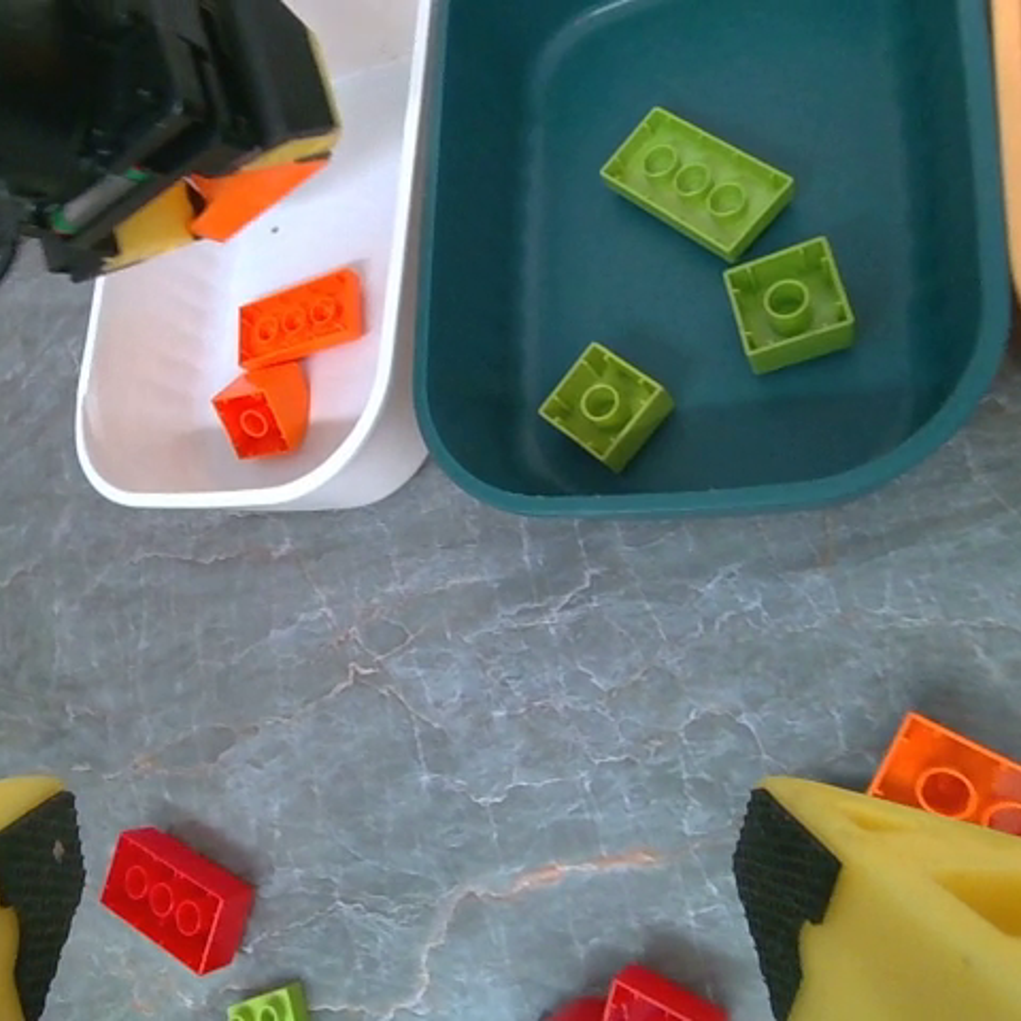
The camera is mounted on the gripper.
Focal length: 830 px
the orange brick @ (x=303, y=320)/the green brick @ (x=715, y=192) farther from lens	The orange brick.
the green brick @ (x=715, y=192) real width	0.034m.
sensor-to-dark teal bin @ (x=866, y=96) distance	0.285m.
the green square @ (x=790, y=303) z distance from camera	0.269m.
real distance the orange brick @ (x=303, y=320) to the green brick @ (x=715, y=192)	0.179m.
